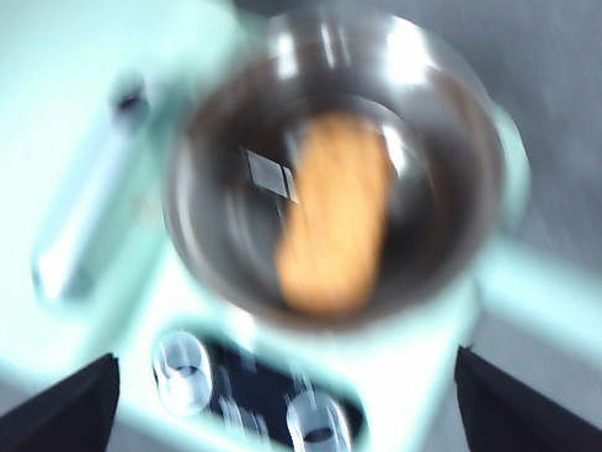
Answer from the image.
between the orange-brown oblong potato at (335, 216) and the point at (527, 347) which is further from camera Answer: point at (527, 347)
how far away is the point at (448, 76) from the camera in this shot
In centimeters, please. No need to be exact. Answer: 24
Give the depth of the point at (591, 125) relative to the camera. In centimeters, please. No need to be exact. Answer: 38
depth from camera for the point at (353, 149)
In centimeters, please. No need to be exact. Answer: 26
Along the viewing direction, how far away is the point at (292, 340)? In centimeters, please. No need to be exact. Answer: 33
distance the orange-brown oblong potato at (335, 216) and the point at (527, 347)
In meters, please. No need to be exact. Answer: 0.19
